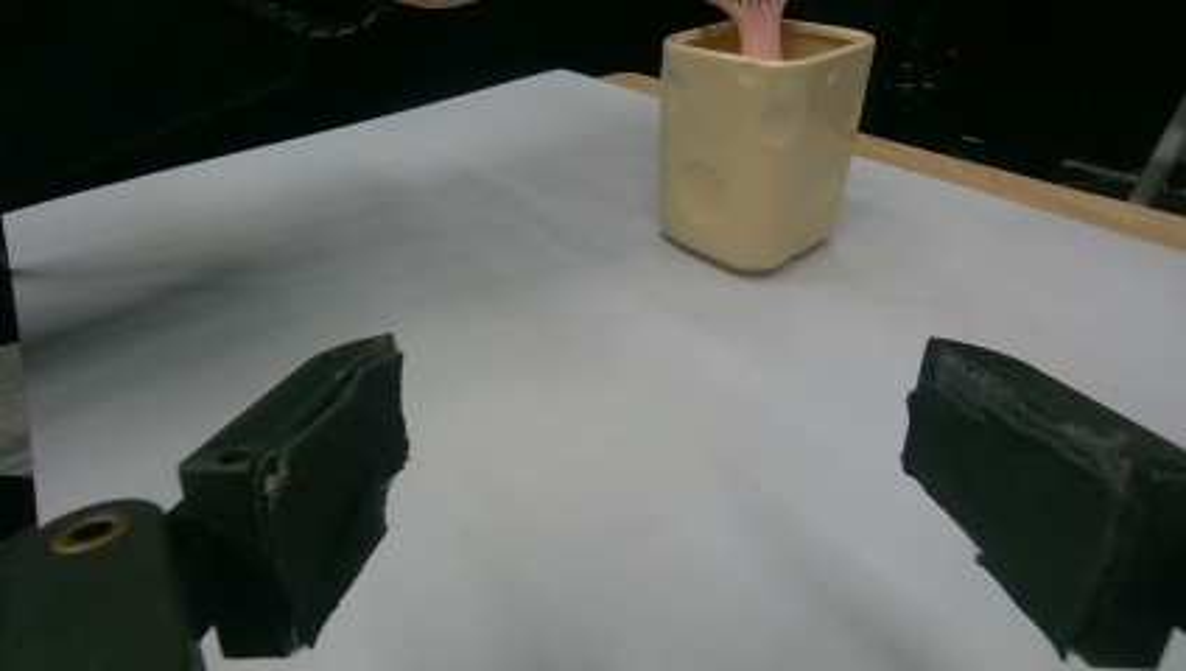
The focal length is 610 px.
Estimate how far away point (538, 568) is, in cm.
19.5
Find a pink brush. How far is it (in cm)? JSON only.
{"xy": [765, 37], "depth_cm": 29.5}
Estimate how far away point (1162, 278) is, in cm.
30.6
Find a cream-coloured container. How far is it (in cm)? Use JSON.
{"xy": [759, 116], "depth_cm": 26.8}
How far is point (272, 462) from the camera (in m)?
0.064
